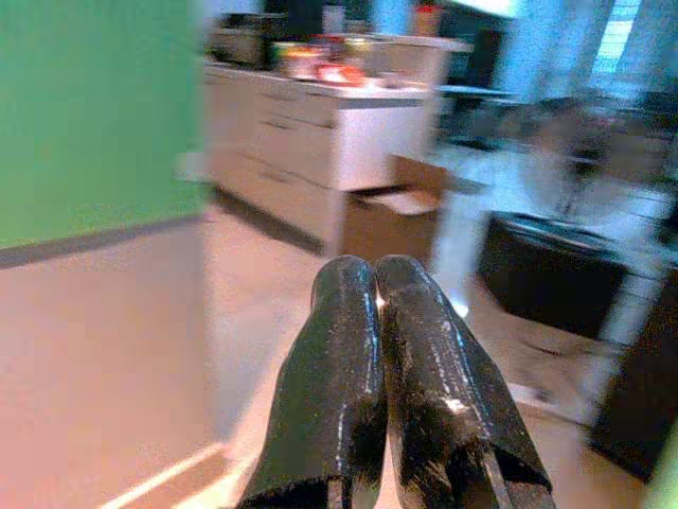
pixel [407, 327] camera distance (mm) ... 67
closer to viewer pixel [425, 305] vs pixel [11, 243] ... pixel [425, 305]
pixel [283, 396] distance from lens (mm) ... 59
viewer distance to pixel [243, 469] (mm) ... 887
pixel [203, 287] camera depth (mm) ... 752
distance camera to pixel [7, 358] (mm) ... 568
